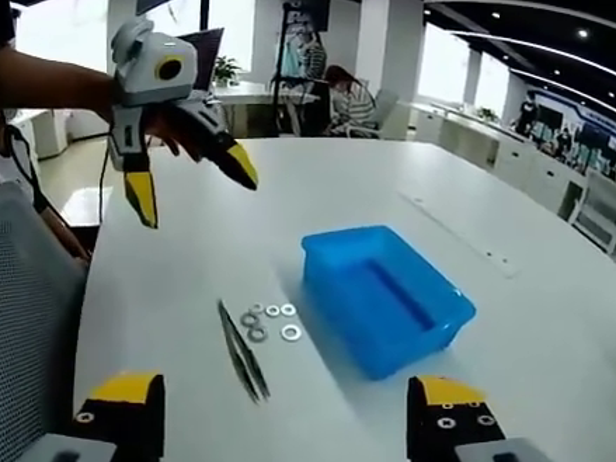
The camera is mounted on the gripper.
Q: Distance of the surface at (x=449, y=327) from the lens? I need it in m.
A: 0.227 metres
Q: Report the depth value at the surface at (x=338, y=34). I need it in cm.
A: 392.6 centimetres
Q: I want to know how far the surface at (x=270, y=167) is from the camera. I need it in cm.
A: 65.7 centimetres
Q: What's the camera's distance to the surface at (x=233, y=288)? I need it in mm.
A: 316 millimetres
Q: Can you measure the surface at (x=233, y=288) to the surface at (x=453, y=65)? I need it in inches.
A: 241.3 inches
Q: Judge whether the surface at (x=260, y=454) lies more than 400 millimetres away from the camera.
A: nope
